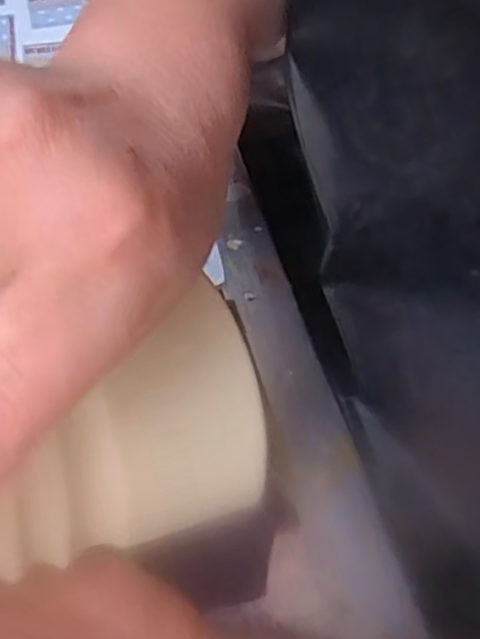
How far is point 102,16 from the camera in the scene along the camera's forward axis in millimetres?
196

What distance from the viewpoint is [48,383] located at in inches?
4.40

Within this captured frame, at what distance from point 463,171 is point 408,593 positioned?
20.9cm

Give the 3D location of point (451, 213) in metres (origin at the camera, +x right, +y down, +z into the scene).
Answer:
(0.068, -0.037, 0.240)

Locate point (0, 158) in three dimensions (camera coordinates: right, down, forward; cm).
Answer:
(-4.1, -2.8, 10.9)

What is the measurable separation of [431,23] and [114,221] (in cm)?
14.8

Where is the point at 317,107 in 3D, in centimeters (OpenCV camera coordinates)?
(3.1, -8.8, 27.9)

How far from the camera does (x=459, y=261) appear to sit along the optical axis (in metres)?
0.245

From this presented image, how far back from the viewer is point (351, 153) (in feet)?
0.887

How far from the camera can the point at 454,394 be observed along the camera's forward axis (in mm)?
266

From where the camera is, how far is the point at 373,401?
0.313 meters

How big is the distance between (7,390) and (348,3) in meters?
0.189

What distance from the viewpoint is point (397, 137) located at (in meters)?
0.246

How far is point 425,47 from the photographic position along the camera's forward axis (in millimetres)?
219

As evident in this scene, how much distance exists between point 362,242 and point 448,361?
0.054m

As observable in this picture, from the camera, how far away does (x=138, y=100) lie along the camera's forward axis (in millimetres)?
157
